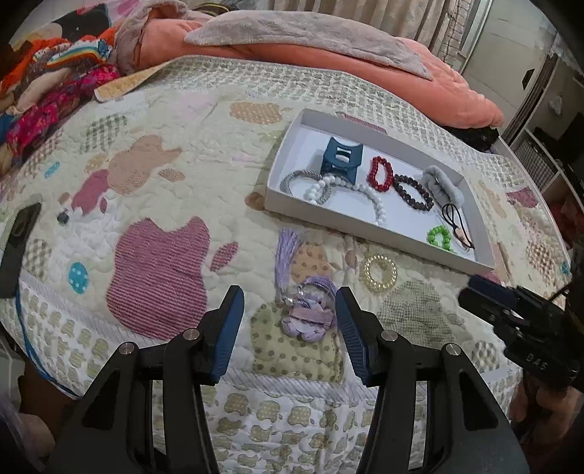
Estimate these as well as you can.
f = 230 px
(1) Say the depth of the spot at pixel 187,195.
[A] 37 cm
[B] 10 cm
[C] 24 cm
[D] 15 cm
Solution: C
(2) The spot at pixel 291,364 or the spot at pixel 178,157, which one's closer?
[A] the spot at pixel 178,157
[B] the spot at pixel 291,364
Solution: B
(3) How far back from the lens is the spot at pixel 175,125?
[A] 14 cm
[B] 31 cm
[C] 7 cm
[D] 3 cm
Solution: B
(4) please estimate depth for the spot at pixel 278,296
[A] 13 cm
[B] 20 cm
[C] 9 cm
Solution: B
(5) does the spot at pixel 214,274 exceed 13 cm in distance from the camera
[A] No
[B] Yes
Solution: B
